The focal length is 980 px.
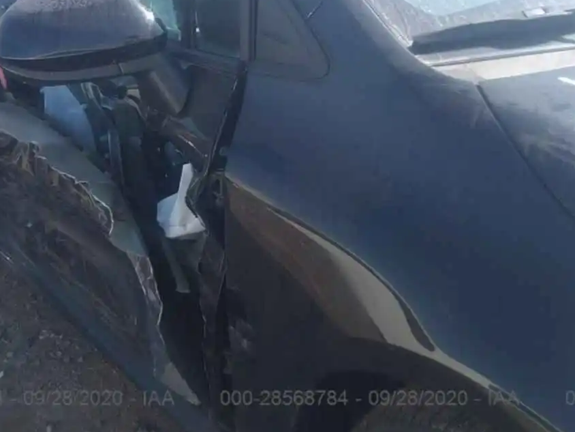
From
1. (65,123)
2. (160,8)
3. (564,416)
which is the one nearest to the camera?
(564,416)

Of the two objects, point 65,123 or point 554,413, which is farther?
point 65,123

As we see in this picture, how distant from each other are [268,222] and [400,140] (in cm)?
31

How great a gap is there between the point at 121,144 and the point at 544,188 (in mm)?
1064

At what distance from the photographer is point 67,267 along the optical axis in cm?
251

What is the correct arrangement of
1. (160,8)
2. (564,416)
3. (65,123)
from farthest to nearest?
(65,123)
(160,8)
(564,416)

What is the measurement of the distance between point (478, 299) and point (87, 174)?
108 centimetres

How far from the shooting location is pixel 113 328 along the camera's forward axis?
2.42 m

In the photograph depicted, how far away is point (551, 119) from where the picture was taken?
59.5 inches

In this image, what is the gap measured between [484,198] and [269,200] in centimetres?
41

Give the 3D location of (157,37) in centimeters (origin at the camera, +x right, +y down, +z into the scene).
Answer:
(-24, -33, 178)

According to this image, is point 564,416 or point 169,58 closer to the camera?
point 564,416

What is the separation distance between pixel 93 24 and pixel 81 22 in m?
0.02

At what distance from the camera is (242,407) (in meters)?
2.02

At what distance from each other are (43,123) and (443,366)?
134 centimetres

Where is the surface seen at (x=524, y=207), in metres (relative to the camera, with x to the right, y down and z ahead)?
(0.34, -0.01, 1.45)

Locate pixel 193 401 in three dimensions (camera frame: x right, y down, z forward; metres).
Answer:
(-0.21, 0.41, 2.19)

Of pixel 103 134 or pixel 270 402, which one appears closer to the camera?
pixel 270 402

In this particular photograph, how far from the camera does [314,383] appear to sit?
5.84ft

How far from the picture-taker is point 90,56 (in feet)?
5.80

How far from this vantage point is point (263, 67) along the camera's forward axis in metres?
1.76

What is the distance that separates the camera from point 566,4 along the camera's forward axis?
69.1 inches

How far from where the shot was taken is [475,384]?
1.47 m
